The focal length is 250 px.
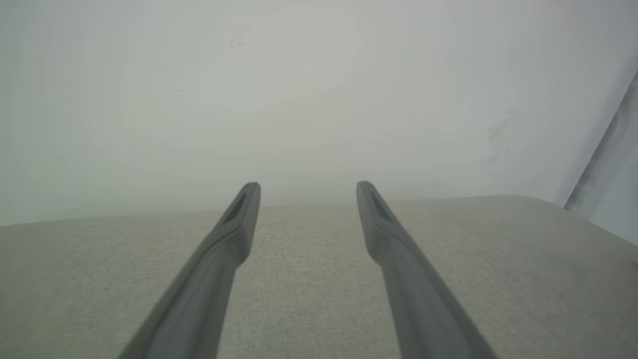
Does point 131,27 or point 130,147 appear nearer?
point 131,27

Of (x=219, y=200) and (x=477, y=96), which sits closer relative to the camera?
(x=219, y=200)

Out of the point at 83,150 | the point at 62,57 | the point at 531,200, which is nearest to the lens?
the point at 62,57

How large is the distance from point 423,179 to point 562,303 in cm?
47.1

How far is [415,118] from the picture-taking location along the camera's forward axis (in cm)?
62.1

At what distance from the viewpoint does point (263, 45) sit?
1.556 ft

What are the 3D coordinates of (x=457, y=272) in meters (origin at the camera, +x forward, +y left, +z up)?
(0.293, -0.170, -0.123)

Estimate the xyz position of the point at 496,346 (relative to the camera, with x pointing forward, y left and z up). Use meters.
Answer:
(0.210, -0.161, -0.158)

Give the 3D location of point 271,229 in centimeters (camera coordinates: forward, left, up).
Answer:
(35.1, 6.7, -8.3)

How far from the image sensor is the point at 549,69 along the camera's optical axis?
0.66m

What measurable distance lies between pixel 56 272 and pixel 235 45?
430 mm

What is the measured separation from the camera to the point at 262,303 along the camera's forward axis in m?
0.23

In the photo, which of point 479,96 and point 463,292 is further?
point 479,96

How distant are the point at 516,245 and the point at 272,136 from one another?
0.48m

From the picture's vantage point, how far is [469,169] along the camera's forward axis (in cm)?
73.9

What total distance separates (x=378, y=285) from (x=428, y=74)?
518 millimetres

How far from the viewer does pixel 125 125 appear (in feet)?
1.55

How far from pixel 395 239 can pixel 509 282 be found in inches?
12.28

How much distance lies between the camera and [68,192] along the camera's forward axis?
496 mm

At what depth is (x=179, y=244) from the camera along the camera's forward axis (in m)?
0.30

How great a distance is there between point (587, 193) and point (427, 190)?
724 millimetres

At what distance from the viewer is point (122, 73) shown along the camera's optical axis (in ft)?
1.43

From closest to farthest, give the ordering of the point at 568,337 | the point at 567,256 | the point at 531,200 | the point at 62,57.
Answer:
the point at 568,337
the point at 567,256
the point at 62,57
the point at 531,200
